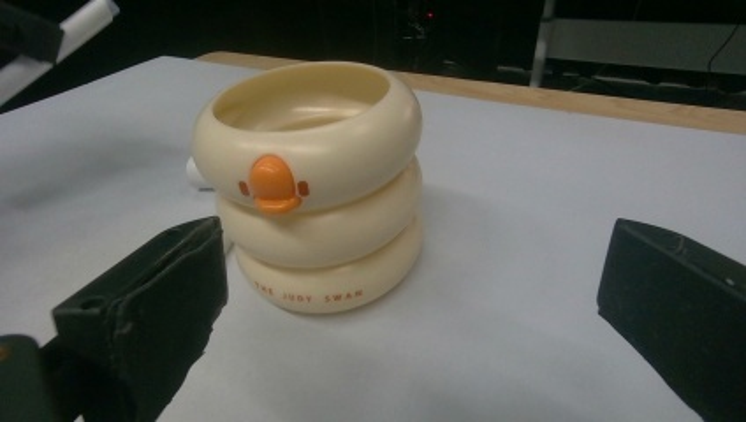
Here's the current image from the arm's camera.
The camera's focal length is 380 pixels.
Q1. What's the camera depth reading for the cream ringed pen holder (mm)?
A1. 136 millimeters

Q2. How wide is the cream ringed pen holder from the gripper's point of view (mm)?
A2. 90 millimeters

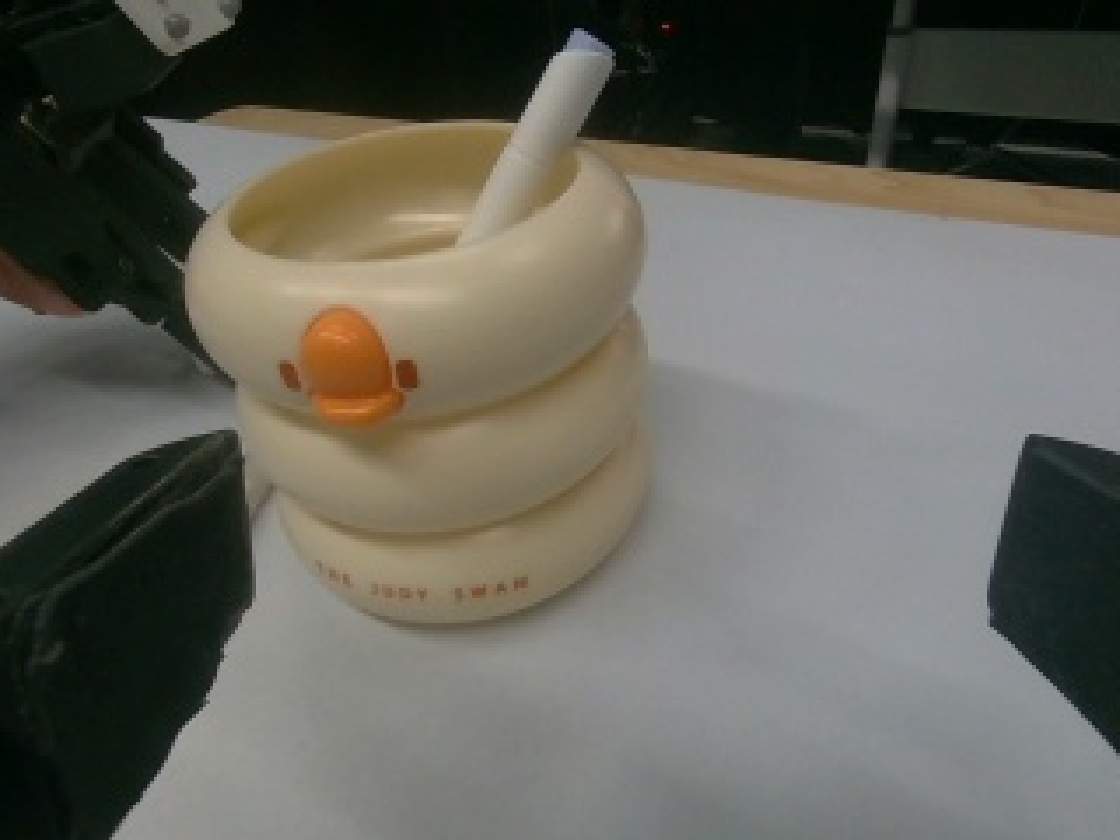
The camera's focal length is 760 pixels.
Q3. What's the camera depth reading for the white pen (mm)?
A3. 163 millimeters

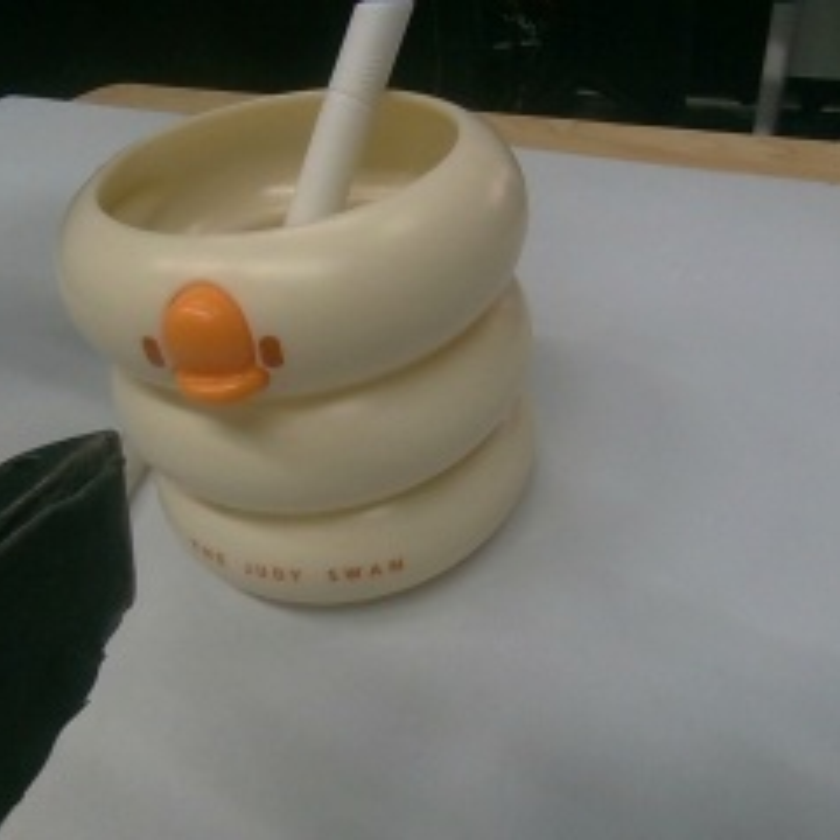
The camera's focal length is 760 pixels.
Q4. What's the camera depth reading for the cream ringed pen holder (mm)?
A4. 134 millimeters

